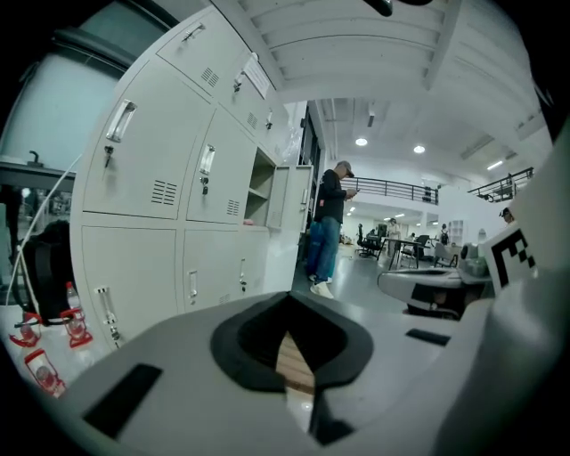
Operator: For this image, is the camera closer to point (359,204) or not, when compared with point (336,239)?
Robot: no
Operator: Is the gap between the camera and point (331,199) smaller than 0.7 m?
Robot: no
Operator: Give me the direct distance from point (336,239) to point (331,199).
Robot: 0.46 m
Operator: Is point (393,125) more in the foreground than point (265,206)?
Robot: no
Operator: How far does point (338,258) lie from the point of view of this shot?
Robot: 3.33 m
